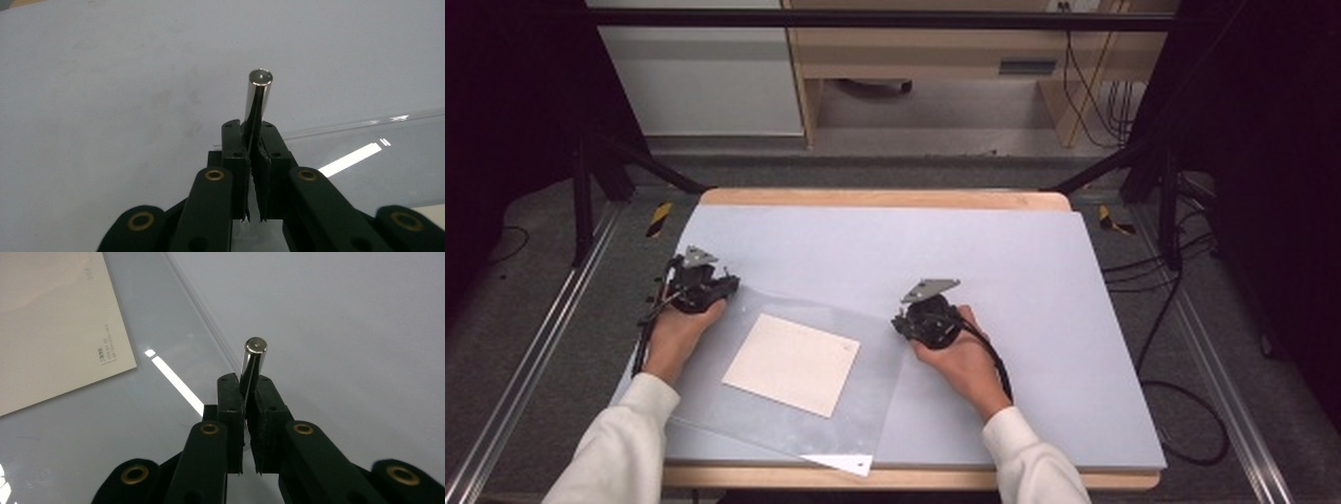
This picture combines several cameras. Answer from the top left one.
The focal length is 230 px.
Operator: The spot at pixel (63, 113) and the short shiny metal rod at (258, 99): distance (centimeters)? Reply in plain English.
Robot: Around 13cm, point to point.
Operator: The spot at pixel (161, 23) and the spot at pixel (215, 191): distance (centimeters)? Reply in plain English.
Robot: Around 16cm, point to point.
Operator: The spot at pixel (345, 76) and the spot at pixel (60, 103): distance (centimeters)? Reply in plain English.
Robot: Around 19cm, point to point.
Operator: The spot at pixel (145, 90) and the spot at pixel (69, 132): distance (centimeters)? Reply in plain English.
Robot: Around 5cm, point to point.
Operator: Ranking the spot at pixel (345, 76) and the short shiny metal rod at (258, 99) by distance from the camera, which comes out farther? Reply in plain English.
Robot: The spot at pixel (345, 76) sits farther back.
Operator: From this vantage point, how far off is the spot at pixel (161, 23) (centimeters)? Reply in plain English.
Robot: About 18cm from the camera.
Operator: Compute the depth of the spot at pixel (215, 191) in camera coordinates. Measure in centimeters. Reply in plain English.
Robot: 7cm from the camera.
